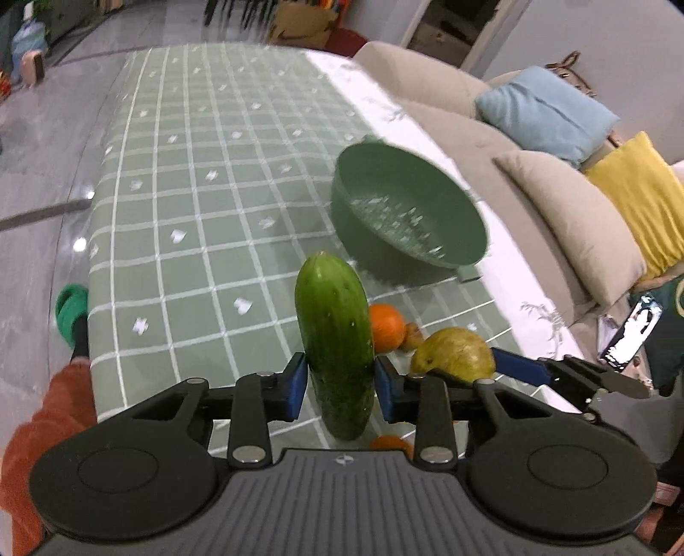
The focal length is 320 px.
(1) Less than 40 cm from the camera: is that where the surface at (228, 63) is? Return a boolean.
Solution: False
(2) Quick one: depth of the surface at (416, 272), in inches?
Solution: The camera is 12.0 in from the surface at (416, 272).
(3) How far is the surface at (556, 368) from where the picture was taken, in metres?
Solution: Looks like 0.182 m.
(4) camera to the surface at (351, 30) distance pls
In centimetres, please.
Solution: Close to 189.4 cm.
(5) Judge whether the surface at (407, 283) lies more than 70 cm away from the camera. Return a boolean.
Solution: False
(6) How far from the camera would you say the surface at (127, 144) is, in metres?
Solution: Maybe 0.341 m.
